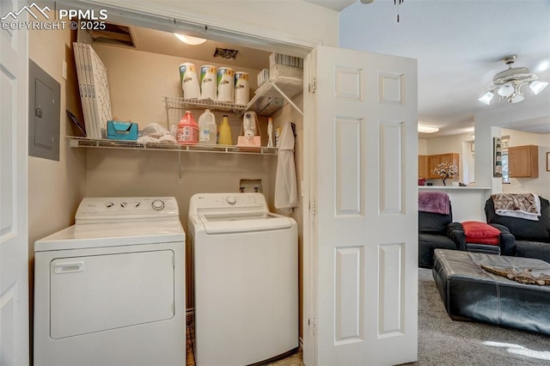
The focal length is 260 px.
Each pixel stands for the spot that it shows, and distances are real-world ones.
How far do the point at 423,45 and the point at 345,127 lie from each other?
1.63 m

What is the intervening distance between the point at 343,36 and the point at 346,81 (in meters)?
1.06

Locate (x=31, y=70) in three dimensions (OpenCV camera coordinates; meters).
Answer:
(-1.20, -0.55, 1.30)

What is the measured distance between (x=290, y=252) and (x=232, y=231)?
44 cm

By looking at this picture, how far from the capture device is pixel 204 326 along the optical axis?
1608 millimetres

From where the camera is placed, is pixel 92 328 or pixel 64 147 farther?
pixel 64 147

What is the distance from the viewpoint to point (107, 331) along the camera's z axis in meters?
1.40

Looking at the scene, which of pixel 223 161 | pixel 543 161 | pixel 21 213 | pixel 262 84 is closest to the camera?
pixel 21 213

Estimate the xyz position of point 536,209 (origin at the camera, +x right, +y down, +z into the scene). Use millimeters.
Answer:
(3860, 387, 3875)

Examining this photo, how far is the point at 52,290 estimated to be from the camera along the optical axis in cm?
131

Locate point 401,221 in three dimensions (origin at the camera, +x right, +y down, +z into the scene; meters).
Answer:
(0.82, 0.25, 1.69)

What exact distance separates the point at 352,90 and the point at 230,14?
83 cm

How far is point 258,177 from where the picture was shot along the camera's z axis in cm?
262

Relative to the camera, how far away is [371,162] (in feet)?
5.34

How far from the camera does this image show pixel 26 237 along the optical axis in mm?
1043

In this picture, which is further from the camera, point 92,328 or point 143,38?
point 143,38

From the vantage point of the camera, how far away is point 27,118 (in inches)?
40.5

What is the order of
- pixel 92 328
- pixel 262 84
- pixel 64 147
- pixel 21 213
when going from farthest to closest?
pixel 262 84, pixel 64 147, pixel 92 328, pixel 21 213

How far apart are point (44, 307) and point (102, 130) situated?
1.16m

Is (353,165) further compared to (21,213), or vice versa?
(353,165)

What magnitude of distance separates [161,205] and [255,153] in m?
0.96

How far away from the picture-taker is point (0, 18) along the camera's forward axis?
851 mm

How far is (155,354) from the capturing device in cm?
148
